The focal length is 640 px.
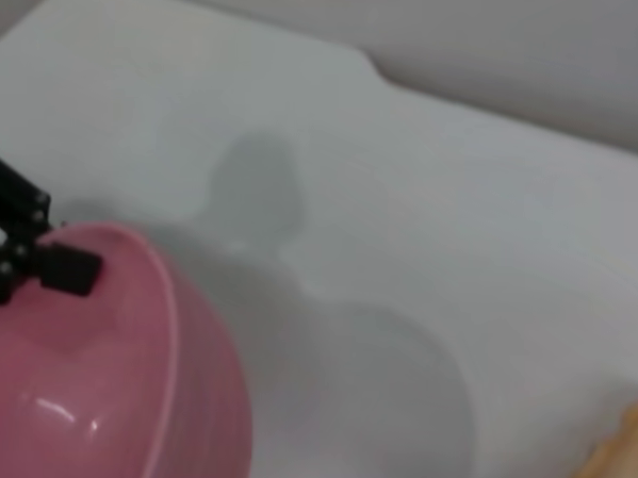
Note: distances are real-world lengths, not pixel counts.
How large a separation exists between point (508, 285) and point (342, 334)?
91 mm

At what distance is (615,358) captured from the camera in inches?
11.76

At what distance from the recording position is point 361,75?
18.18 inches

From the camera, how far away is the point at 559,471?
27.9 cm

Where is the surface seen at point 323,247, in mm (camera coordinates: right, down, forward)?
(3, 5, 387)

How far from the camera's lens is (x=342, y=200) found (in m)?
0.40

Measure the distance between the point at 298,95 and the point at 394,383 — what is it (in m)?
0.24

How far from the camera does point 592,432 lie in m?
0.28

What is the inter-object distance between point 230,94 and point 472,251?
240mm

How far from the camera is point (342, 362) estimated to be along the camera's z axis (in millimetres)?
341

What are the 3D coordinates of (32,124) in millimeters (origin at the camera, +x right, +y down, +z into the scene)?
(-243, -98, 556)

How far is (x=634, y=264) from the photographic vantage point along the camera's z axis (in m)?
0.32

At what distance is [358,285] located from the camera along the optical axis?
0.36 meters

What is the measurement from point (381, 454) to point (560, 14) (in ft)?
0.80

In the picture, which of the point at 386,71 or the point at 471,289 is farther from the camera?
the point at 386,71

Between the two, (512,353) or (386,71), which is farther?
(386,71)

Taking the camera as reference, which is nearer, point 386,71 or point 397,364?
point 397,364
